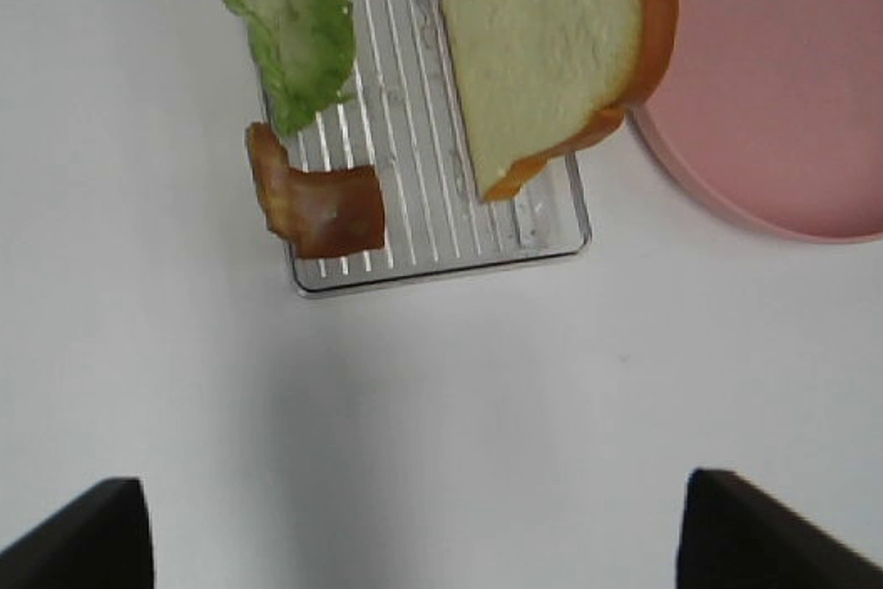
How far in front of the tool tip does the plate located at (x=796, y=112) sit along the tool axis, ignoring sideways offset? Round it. 14 inches
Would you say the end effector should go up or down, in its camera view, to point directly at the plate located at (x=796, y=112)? up
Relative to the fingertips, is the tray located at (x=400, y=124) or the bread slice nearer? the bread slice
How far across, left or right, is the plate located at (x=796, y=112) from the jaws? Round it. 8 inches to the right
